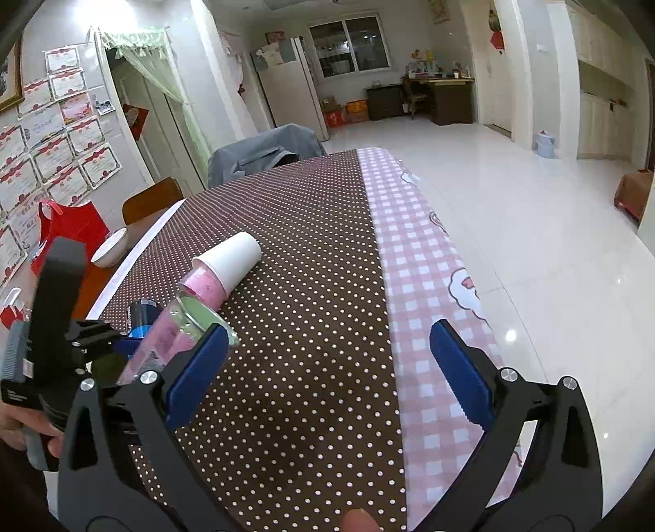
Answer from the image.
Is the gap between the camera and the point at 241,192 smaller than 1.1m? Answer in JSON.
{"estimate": true}

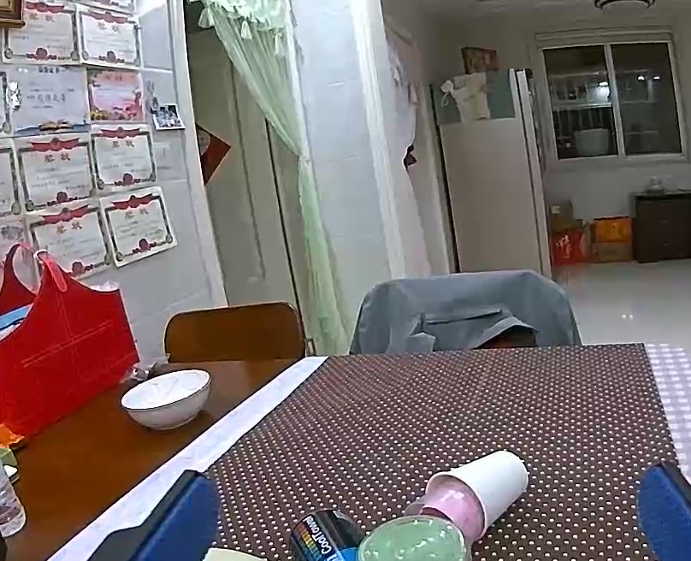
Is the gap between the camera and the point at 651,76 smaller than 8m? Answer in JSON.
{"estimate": true}

